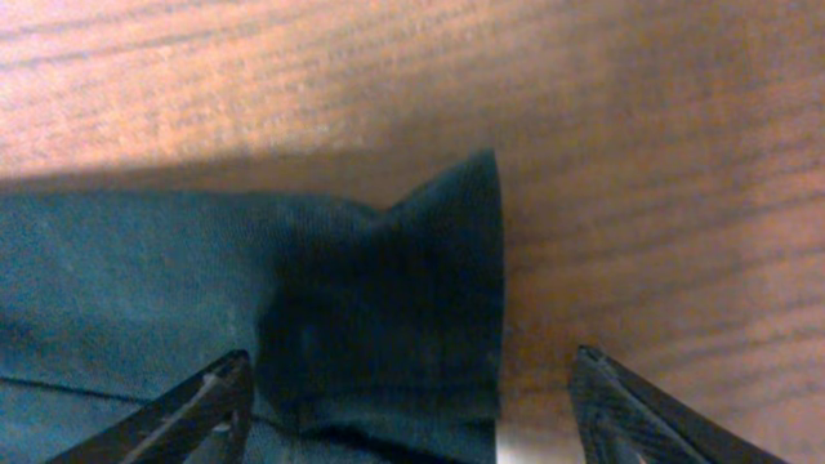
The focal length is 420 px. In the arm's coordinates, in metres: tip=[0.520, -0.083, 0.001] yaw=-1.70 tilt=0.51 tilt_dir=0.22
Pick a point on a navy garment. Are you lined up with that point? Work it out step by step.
Navy garment: pixel (156, 281)
Going straight down, the gripper lands at: (413, 374)
Gap right in the image: about -0.069 m
Gap up in the image: about 0.021 m
Image right, in the arm's axes = (cos(yaw), sin(yaw)) = (cos(-1.70), sin(-1.70)) = (-0.129, -0.992)
Image up, in the arm's axes = (-sin(yaw), cos(yaw)) = (0.992, -0.129)
Move = gap right * image right + gap up * image up = -0.069 * (-0.129, -0.992) + 0.021 * (0.992, -0.129) = (0.030, 0.066) m
New position = tip + move = (0.520, -0.083) + (0.030, 0.066) = (0.550, -0.017) m
Length of the move = sqrt(0.030^2 + 0.066^2) = 0.072 m
Lined up (within 0.02 m)? 0.072 >= 0.02, so no
